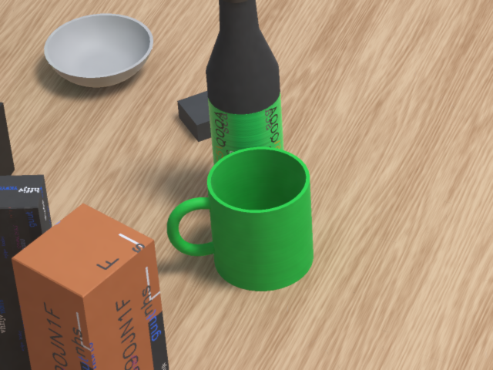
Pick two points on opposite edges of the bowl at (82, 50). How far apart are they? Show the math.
Actual size ~ 10.1 cm
Endpoints: (44, 50), (151, 50)
Size in the image = 151 - 44 = 107 px
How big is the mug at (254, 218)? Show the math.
Actual size ~ 11.7 cm
Endpoints: (167, 223), (311, 216)
Size in the image = sqrt((311 - 167)**2 + (223 - 216)**2) = 144 px
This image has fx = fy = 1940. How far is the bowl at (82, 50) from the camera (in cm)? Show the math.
Distance = focal length * actual size / size in the image = 1940 * 10.1 / 107 = 183.1 cm
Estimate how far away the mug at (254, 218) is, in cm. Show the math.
Distance = focal length * actual size / size in the image = 1940 * 11.7 / 144 = 157.6 cm
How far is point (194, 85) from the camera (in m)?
1.80
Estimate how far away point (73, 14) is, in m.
1.90
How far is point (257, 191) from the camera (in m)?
1.62
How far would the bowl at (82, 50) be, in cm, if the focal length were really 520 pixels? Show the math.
Distance = focal length * actual size / size in the image = 520 * 10.1 / 107 = 49.1 cm
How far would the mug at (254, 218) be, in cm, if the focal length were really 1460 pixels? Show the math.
Distance = focal length * actual size / size in the image = 1460 * 11.7 / 144 = 118.6 cm
